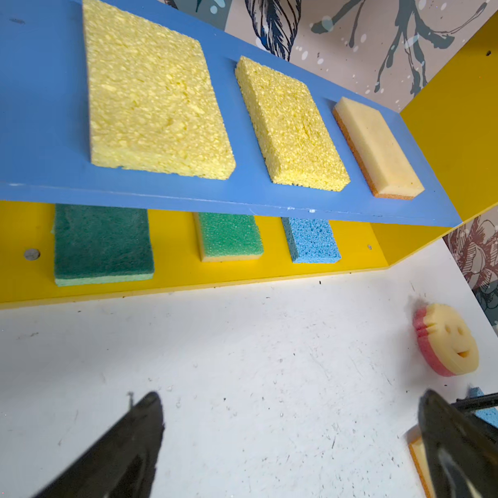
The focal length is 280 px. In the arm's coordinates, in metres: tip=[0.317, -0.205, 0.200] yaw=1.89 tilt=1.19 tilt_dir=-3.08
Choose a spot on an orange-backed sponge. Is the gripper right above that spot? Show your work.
Orange-backed sponge: pixel (447, 345)
Where the gripper would land: (165, 440)
Offset right in the picture ≈ 0.375 m
Offset up in the picture ≈ 0.124 m
Picture right, in the arm's axes = (cos(yaw), sin(yaw)) = (cos(1.89), sin(1.89)) = (-0.314, 0.949)
Picture up, in the arm's axes = (-sin(yaw), cos(yaw)) = (-0.949, -0.314)
Move = offset right × picture right + offset up × picture up = 0.375 × (-0.314, 0.949) + 0.124 × (-0.949, -0.314) = (-0.235, 0.317) m
Target = tip + move = (0.317, -0.205) + (-0.235, 0.317) = (0.082, 0.112) m
Length of the move = √((-0.235)² + 0.317²) = 0.395 m
Lined up (within 0.02 m)? 0.395 ≥ 0.02, so no
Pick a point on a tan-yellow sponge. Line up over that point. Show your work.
Tan-yellow sponge: pixel (157, 127)
Where the gripper would land: (165, 440)
Offset right in the picture ≈ -0.073 m
Offset up in the picture ≈ 0.127 m
Picture right, in the arm's axes = (cos(yaw), sin(yaw)) = (cos(1.89), sin(1.89)) = (-0.314, 0.949)
Picture up, in the arm's axes = (-sin(yaw), cos(yaw)) = (-0.949, -0.314)
Move = offset right × picture right + offset up × picture up = -0.073 × (-0.314, 0.949) + 0.127 × (-0.949, -0.314) = (-0.098, -0.109) m
Target = tip + move = (0.317, -0.205) + (-0.098, -0.109) = (0.219, -0.314) m
Length of the move = √((-0.098)² + (-0.109)²) = 0.147 m
Lined up before the move (within 0.02 m)? 0.147 ≥ 0.02, so no
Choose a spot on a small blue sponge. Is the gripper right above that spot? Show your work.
Small blue sponge: pixel (309, 234)
Where the gripper would land: (165, 440)
Offset right in the picture ≈ 0.126 m
Offset up in the picture ≈ 0.226 m
Picture right, in the arm's axes = (cos(yaw), sin(yaw)) = (cos(1.89), sin(1.89)) = (-0.314, 0.949)
Picture up, in the arm's axes = (-sin(yaw), cos(yaw)) = (-0.949, -0.314)
Move = offset right × picture right + offset up × picture up = 0.126 × (-0.314, 0.949) + 0.226 × (-0.949, -0.314) = (-0.254, 0.049) m
Target = tip + move = (0.317, -0.205) + (-0.254, 0.049) = (0.063, -0.156) m
Length of the move = √((-0.254)² + 0.049²) = 0.259 m
Lined up (within 0.02 m)? 0.259 ≥ 0.02, so no
